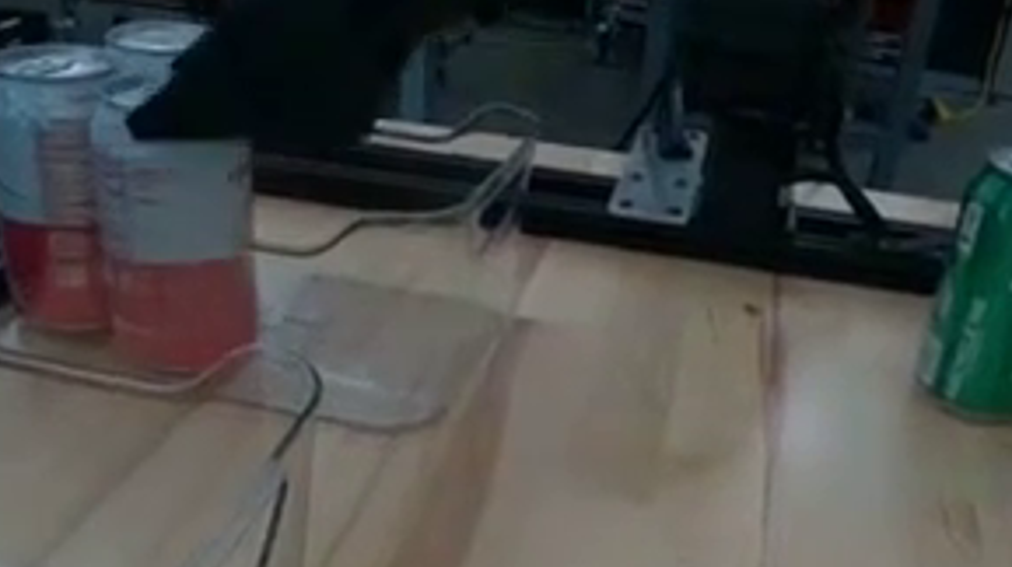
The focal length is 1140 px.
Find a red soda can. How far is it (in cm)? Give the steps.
Pixel: (47, 78)
Endpoints: (37, 322), (48, 46)
Span in the image = √((48 - 37)² + (322 - 46)²) = 276 px
Physical span ≈ 12.6 cm
Depth = focal length · physical span / span in the image = 1140 · 12.6 / 276 = 52.0 cm
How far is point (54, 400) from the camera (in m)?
0.502
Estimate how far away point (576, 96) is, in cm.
337.7
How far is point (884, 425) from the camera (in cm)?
55.4
